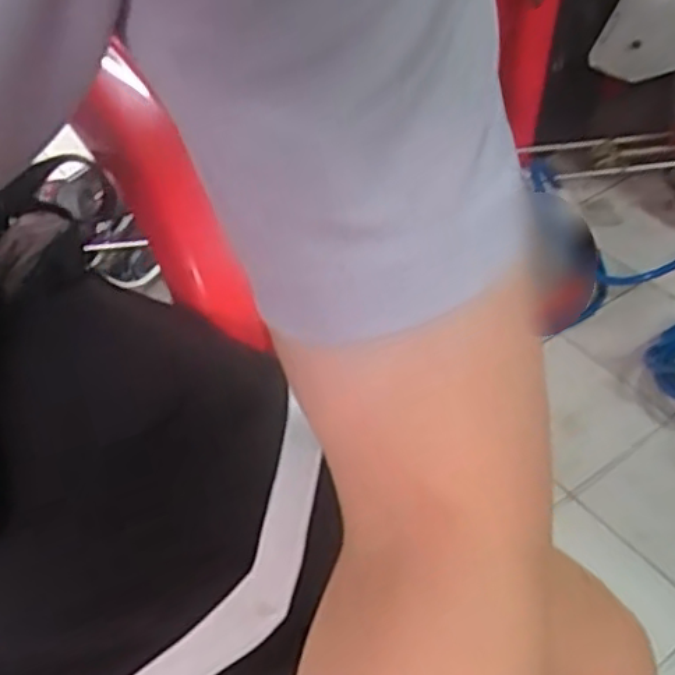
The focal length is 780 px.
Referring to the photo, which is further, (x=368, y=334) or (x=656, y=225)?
(x=656, y=225)

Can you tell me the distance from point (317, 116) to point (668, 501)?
0.879 metres

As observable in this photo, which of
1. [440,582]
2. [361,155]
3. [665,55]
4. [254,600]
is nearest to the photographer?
[361,155]

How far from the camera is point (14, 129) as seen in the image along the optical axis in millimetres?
223

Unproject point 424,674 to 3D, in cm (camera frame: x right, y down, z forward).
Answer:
(2.4, 9.2, 20.9)

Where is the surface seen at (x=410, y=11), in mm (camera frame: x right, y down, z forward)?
(17, -73, 179)

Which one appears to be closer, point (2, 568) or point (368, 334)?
point (368, 334)

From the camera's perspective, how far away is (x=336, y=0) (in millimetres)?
171

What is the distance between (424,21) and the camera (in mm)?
182

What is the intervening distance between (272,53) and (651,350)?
977 mm

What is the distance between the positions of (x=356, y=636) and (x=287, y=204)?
0.128 metres

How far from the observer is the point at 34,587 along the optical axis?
1.123ft

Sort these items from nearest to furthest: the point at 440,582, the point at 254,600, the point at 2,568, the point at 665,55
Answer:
the point at 440,582 → the point at 254,600 → the point at 2,568 → the point at 665,55

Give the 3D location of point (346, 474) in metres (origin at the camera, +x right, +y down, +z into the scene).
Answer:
(0.003, 0.043, 0.240)

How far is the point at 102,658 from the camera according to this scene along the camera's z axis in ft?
1.127

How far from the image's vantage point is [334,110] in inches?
7.09

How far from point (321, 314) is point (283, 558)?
0.135 m

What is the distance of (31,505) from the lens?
34.8 cm

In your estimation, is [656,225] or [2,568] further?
[656,225]

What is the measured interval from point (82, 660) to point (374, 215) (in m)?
0.261

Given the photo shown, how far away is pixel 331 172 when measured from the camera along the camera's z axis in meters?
0.184

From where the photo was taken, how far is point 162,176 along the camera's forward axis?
39.0 cm
